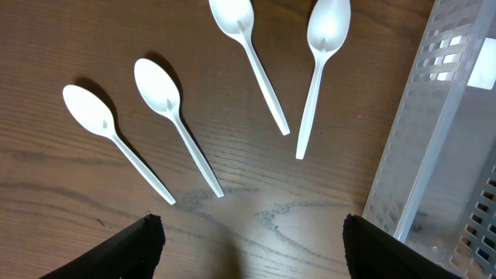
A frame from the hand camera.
How far ahead, along the approach direction, is the white plastic spoon located at (90, 111) from the gripper fingers? (Unit: cm) Just the number. 18.3
How far is the white plastic spoon located at (90, 111) displaced sideways from the gripper fingers? (Unit: cm) Just the number. Use signs: + is right. -17.1
